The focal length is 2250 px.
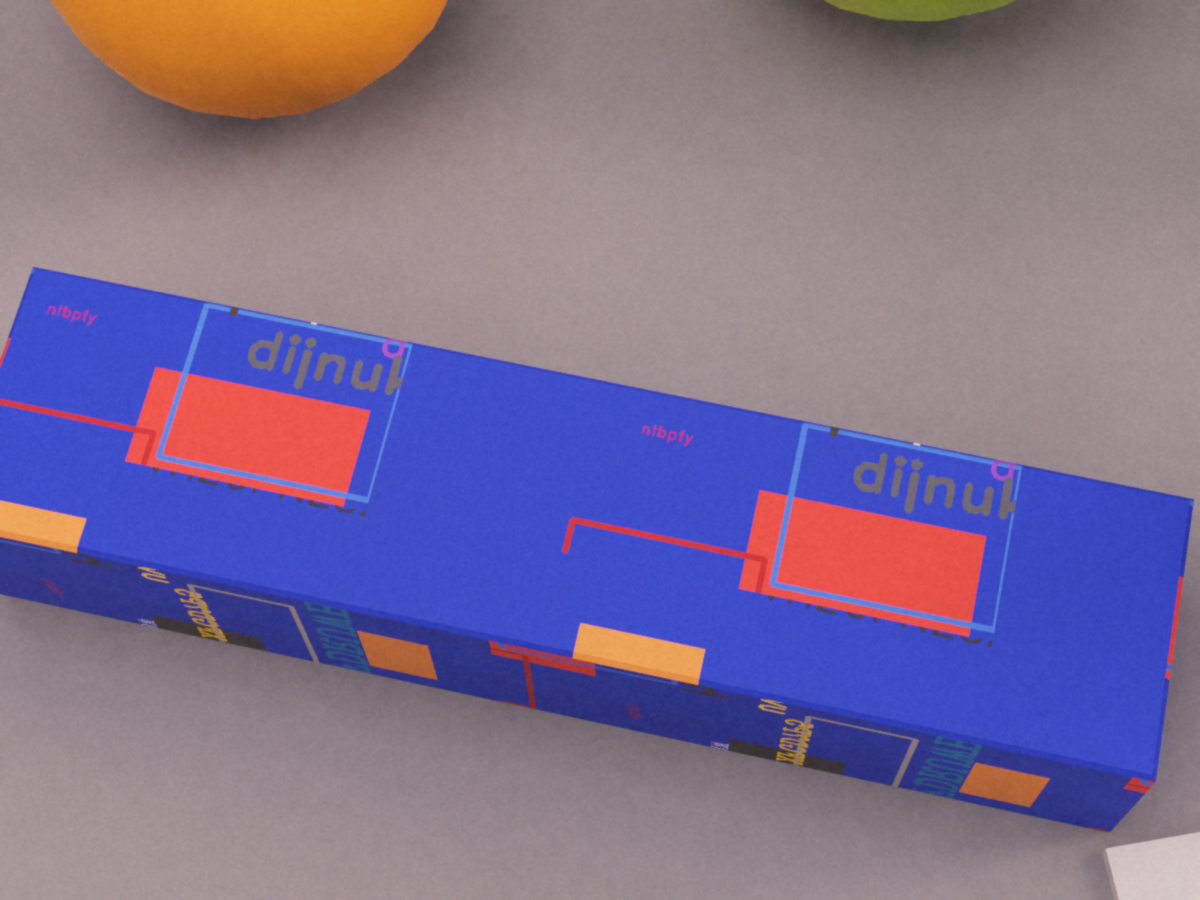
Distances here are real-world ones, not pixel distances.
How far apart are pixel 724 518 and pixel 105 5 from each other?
13.3cm

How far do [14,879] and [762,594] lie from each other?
5.18 inches

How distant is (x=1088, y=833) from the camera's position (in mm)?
368

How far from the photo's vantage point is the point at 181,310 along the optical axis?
36.4 cm

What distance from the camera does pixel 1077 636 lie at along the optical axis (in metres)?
0.342

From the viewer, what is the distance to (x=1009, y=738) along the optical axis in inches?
13.23

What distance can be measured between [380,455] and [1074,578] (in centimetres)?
10.9

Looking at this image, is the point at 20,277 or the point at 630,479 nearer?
the point at 630,479

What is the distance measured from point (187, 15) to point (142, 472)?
76 millimetres

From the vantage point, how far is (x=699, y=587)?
0.346m

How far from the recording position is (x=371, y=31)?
37.9cm

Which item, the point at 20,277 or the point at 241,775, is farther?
the point at 20,277

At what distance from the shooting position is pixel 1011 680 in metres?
0.339

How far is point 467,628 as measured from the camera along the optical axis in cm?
34.4

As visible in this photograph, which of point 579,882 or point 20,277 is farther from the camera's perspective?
point 20,277

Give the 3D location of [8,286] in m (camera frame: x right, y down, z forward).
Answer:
(-0.107, -0.030, 0.407)

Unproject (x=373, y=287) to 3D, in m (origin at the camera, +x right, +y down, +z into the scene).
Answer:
(-0.041, -0.029, 0.406)

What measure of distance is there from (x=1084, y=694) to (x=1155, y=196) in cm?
11.4

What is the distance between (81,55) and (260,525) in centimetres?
12.3

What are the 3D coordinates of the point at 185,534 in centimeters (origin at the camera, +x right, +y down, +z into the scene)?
(-6.4, 1.3, 35.0)

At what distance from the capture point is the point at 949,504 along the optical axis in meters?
0.350
